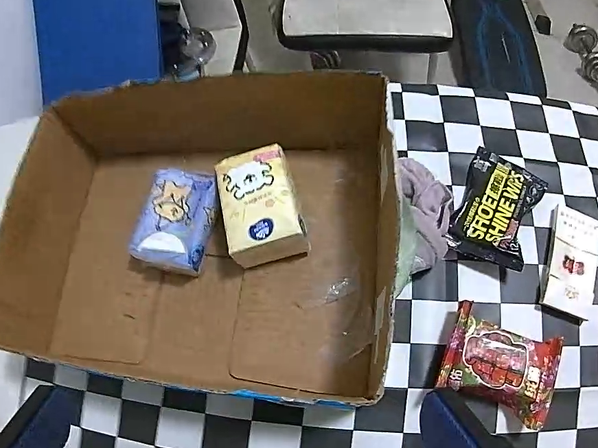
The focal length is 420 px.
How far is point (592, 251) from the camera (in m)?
0.304
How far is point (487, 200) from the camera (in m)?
0.338
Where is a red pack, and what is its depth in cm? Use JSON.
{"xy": [501, 363], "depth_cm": 28.6}
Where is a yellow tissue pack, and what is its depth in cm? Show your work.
Pixel: (261, 207)
Endpoints: (243, 153), (272, 261)
Span in the image = sqrt((272 - 243)^2 + (261 - 153)^2) = 112 px
Real span: about 9.9 cm
Distance from the camera = focal length * real span / span in the image = 420 * 9.9 / 112 = 37.1 cm
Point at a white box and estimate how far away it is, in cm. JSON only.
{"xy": [571, 258], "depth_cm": 30.9}
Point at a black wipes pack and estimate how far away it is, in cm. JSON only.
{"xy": [498, 207], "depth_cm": 33.2}
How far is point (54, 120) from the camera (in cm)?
38.8
